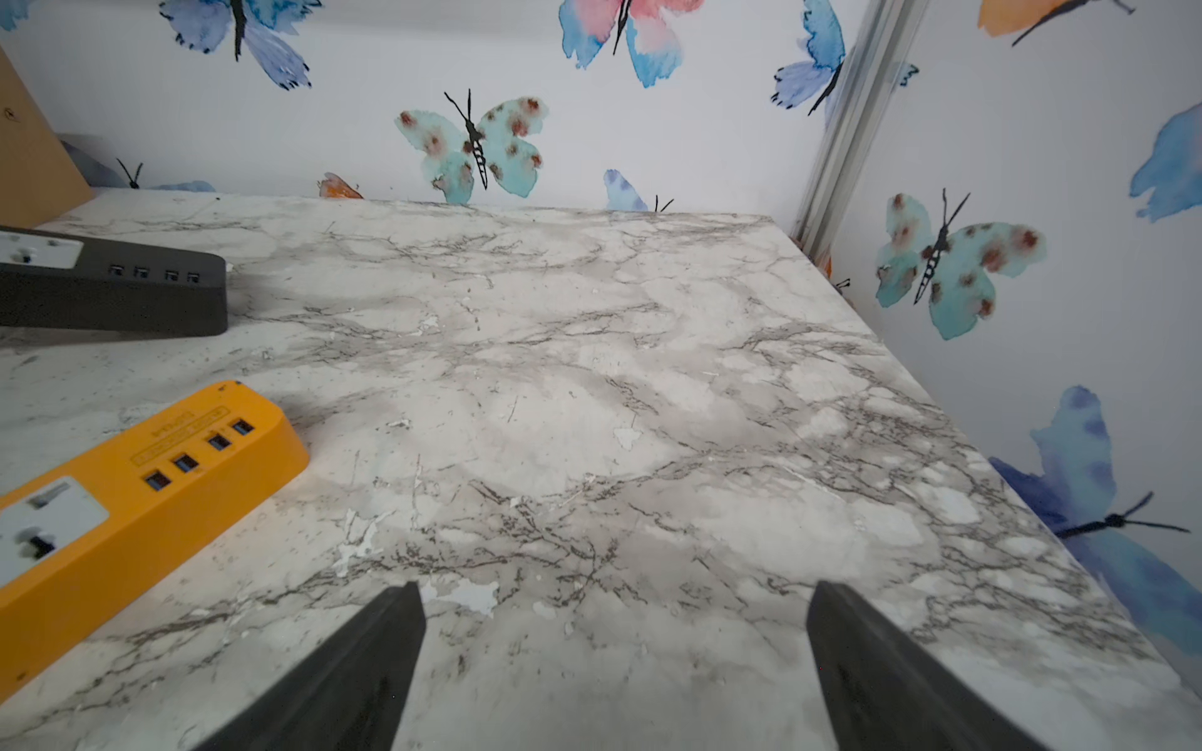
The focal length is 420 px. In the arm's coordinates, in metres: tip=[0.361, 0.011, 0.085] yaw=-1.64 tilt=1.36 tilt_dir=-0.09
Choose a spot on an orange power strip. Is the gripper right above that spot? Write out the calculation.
Orange power strip: at (114, 517)
Spot straight below the gripper: (584, 722)
Error right in the picture ≈ -0.174 m
Error up in the picture ≈ 0.044 m
Picture right, in the arm's axes = (cos(yaw), sin(yaw)) = (cos(-1.64), sin(-1.64)) = (-0.069, -0.998)
Picture up, in the arm's axes = (-sin(yaw), cos(yaw)) = (0.998, -0.069)
Move = error right * picture right + error up * picture up = -0.174 * (-0.069, -0.998) + 0.044 * (0.998, -0.069) = (0.056, 0.171) m
Goal = tip + move = (0.361, 0.011) + (0.056, 0.171) = (0.417, 0.182) m
Distance to move = sqrt(0.056^2 + 0.171^2) = 0.180 m
Lined up (within 0.02 m)? 0.180 >= 0.02, so no
